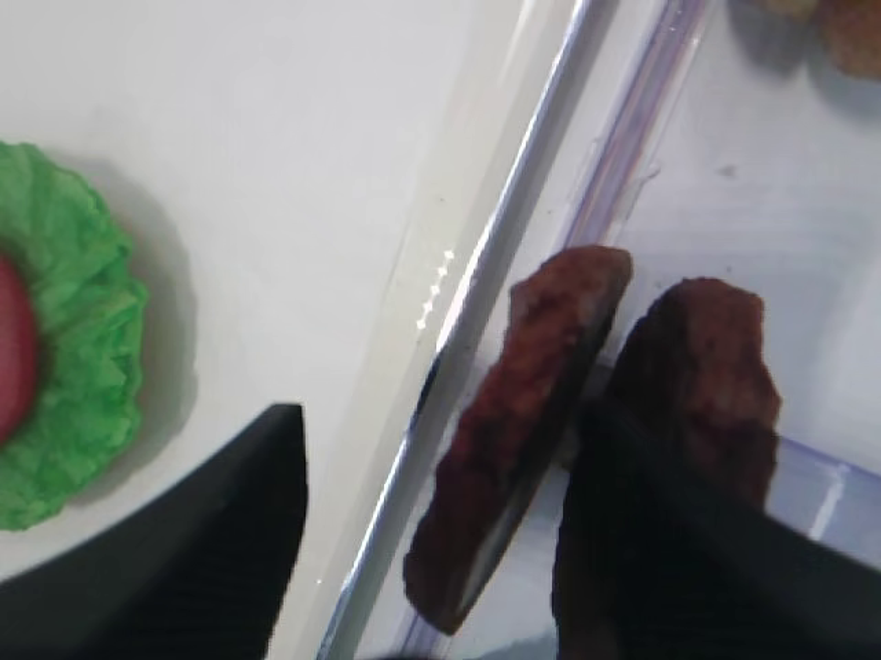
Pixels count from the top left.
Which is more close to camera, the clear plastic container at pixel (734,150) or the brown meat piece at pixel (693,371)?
brown meat piece
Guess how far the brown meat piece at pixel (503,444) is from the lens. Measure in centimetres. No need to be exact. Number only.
12
